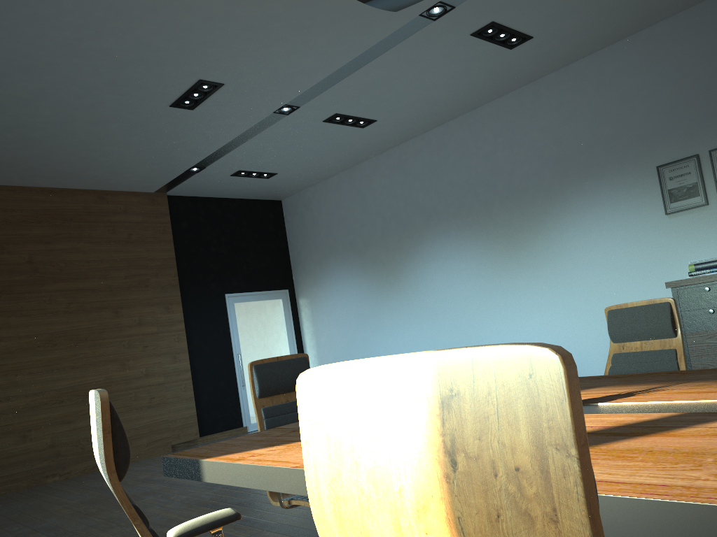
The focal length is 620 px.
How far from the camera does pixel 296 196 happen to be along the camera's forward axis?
33.9 feet

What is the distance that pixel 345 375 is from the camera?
0.74 metres

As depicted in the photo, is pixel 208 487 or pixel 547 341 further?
pixel 547 341

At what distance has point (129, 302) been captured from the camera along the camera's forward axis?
336 inches

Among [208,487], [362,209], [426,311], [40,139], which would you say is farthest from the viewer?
[362,209]

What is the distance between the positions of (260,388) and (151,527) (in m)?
1.96

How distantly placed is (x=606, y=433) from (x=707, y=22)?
18.1 feet

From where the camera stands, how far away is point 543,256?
23.1 ft

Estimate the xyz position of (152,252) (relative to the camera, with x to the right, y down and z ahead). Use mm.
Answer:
(-2934, -644, 8856)

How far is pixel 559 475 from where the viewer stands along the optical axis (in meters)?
0.54

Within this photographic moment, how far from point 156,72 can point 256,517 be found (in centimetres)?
381

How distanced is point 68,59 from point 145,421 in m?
5.02

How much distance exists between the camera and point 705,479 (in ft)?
3.72

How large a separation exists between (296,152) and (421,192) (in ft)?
5.73

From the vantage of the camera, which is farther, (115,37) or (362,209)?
(362,209)

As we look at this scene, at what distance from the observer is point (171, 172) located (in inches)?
323

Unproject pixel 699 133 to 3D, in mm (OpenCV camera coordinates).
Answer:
(3163, -1515, 5748)

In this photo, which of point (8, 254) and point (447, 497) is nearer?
point (447, 497)

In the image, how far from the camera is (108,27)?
460cm

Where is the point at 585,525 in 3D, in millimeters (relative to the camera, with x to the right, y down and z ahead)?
(190, 192, 520)

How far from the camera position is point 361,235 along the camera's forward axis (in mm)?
9228

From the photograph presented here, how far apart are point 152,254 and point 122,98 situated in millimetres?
3366

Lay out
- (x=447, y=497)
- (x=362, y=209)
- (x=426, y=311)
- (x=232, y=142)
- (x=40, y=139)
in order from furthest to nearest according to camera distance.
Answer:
1. (x=362, y=209)
2. (x=426, y=311)
3. (x=232, y=142)
4. (x=40, y=139)
5. (x=447, y=497)
